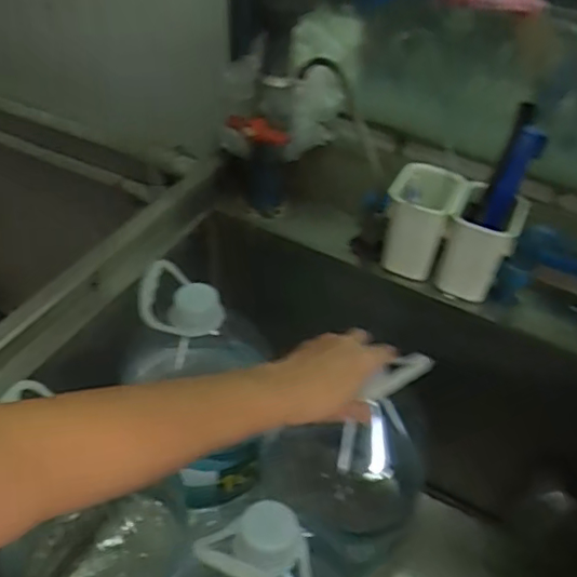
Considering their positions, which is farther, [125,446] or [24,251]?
[24,251]

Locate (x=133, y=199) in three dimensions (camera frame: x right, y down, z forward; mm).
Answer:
(-281, -162, 1102)

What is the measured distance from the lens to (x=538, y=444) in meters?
0.802

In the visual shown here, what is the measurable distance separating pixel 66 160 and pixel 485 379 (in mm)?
823

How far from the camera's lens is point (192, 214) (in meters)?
0.825

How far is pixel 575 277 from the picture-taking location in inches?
25.55

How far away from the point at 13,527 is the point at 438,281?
53.1 cm

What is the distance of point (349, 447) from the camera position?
1.985 feet

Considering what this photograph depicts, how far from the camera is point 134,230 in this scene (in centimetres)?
74.3

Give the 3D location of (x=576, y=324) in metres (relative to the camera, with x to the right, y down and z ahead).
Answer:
(0.331, 0.042, 0.698)

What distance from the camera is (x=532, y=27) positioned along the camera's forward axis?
0.989 metres

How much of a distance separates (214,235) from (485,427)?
1.478 ft

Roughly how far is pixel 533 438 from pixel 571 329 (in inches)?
7.09

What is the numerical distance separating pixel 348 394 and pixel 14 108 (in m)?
0.877

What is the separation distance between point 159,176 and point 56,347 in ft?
1.653

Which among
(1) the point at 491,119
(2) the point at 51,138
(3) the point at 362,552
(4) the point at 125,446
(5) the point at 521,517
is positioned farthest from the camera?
(2) the point at 51,138

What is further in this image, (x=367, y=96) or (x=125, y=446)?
(x=367, y=96)

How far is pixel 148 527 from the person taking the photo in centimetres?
86.3

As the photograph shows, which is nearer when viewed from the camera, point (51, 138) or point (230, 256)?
point (230, 256)

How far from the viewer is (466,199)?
2.269ft

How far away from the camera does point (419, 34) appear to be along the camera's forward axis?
1048 millimetres

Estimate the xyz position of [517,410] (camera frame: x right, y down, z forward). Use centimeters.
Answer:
(30.0, 16.0, 79.9)

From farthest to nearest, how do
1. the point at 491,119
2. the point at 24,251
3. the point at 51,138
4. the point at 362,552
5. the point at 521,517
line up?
the point at 24,251
the point at 51,138
the point at 521,517
the point at 491,119
the point at 362,552
